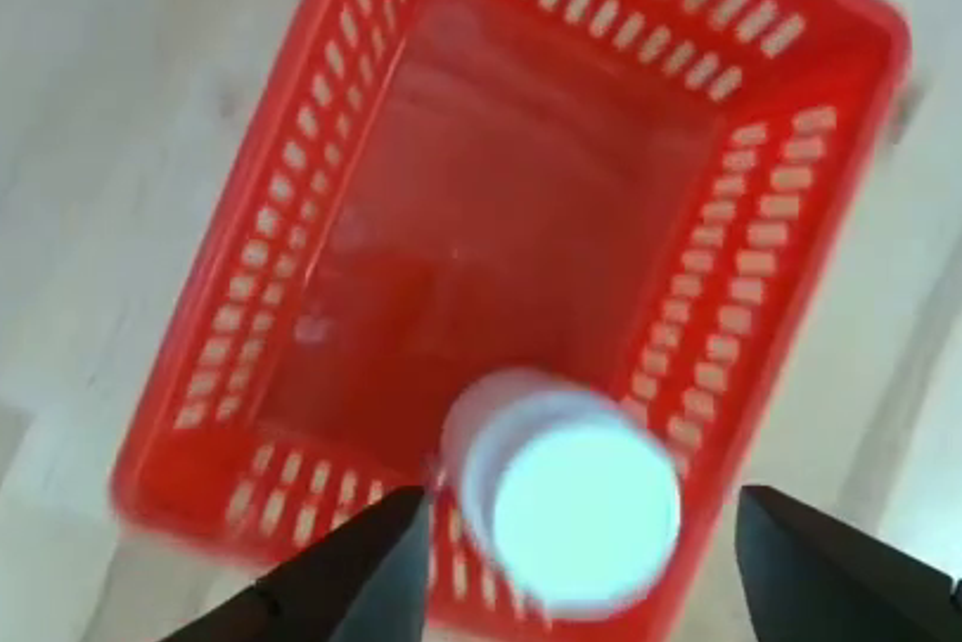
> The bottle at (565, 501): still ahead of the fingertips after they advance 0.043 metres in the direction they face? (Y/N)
N
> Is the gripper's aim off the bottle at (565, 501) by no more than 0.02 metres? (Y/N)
Y
